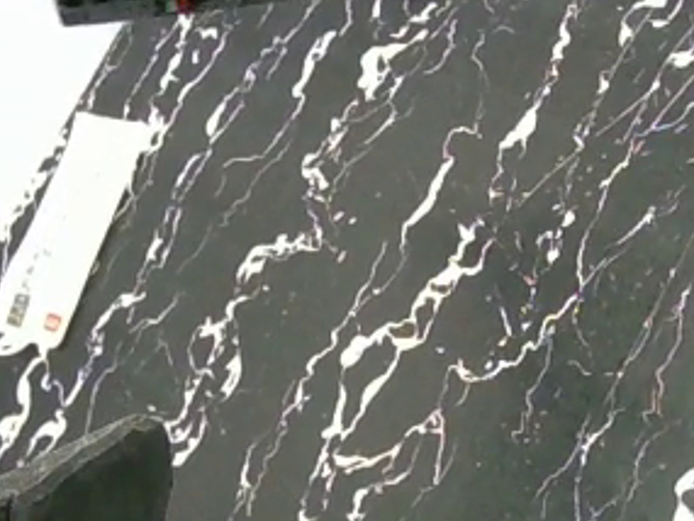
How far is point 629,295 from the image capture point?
18.97 inches

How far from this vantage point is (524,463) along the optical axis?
0.48 metres

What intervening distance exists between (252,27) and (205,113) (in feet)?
0.23

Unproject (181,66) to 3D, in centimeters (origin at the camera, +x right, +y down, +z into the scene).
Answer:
(-11.8, -14.1, 74.3)

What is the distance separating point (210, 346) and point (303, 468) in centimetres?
11.4

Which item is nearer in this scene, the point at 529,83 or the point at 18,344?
the point at 529,83

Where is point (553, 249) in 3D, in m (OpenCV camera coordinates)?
(0.114, -0.006, 0.516)

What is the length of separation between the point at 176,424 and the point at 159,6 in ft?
0.93

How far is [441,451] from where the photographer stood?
0.51 metres

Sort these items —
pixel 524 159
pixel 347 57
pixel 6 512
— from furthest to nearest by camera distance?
1. pixel 347 57
2. pixel 524 159
3. pixel 6 512

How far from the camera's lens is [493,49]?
0.59 meters

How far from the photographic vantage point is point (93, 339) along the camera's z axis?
27.15 inches

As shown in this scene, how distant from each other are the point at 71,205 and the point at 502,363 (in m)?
0.38

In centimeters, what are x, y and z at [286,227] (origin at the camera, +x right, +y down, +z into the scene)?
(-3.7, -2.0, 62.9)

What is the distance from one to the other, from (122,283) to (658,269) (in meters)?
0.38

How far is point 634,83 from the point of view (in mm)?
526

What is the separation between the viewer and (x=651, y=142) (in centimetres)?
50.7

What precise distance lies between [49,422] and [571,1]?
441 mm

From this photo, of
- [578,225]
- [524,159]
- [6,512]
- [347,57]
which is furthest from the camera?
[347,57]

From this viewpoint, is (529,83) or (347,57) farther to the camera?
(347,57)

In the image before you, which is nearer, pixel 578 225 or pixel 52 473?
pixel 52 473

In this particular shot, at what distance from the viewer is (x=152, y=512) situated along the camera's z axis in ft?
0.48

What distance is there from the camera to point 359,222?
59.8 centimetres
